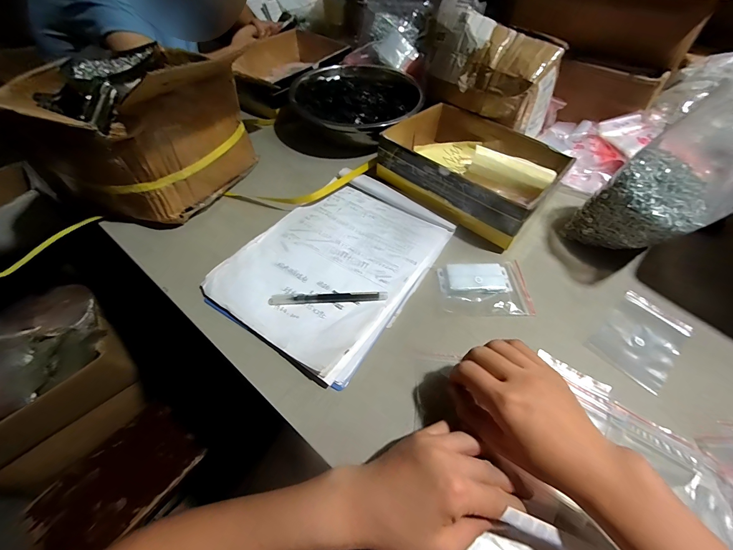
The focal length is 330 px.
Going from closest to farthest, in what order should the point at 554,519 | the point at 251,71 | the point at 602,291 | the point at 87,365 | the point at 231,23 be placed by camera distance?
the point at 554,519 → the point at 602,291 → the point at 87,365 → the point at 251,71 → the point at 231,23

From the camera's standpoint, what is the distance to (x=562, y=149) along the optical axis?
559mm

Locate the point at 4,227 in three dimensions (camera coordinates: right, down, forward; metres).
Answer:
(-0.766, -0.101, 0.695)

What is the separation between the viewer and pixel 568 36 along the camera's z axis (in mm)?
567

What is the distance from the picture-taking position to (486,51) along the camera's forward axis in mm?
500

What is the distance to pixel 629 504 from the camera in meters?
0.220

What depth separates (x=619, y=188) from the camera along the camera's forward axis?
411 millimetres

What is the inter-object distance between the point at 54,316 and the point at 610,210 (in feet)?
3.187

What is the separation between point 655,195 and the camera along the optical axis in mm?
384

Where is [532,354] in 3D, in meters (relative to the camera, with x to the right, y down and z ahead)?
(0.150, 0.072, 0.292)

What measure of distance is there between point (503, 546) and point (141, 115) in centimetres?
55.9

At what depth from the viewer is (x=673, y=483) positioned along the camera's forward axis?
0.294m

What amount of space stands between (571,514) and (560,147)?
1.758 ft

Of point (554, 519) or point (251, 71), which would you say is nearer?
point (554, 519)

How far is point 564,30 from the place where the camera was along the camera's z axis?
0.563 m

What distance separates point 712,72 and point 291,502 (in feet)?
3.024

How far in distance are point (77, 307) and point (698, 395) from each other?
0.990m

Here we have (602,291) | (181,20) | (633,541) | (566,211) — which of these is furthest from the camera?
(181,20)

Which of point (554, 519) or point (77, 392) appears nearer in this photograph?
point (554, 519)

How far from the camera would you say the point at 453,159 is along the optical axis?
22.44 inches

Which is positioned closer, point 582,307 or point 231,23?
point 582,307

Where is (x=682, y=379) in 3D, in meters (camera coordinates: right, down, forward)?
(0.348, 0.115, 0.355)

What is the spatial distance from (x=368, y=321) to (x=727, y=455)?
0.371 meters
